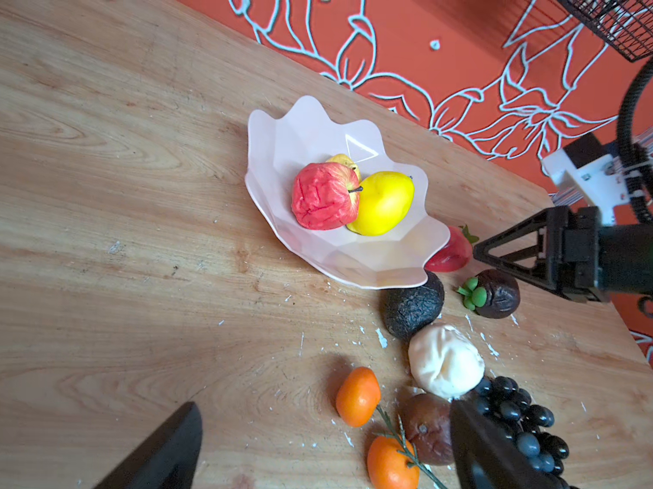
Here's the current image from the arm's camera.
(1) Say the brown fruit at pixel (426, 426) is blown rightward. Does it drift toward the edge or the middle of the image?
Solution: The edge
(2) If someone accidentally deleted half the image and the brown fruit at pixel (426, 426) vanished, which half went, right or left?
Solution: Right
